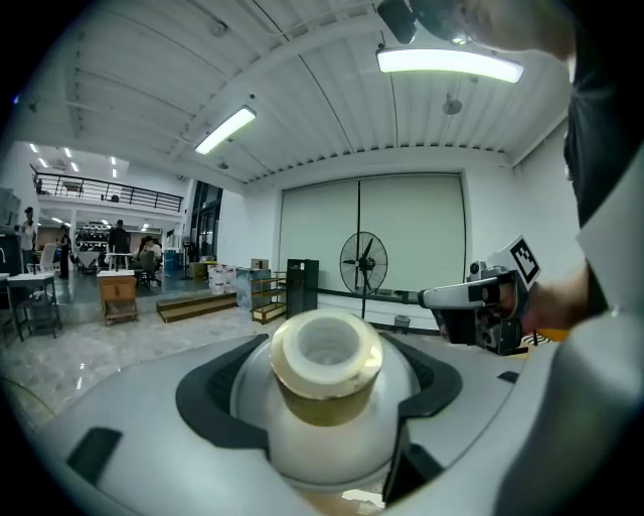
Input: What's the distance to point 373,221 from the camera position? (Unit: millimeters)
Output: Roughly 2535 millimeters from the viewpoint.
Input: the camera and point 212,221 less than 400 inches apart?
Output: yep
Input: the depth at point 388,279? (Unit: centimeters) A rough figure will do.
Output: About 242 centimeters.
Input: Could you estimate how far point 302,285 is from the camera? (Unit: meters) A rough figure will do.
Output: Roughly 2.39 meters.
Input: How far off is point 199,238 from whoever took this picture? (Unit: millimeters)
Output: It's about 5267 millimeters away.
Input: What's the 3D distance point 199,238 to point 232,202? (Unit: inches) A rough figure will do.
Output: I get 114 inches.
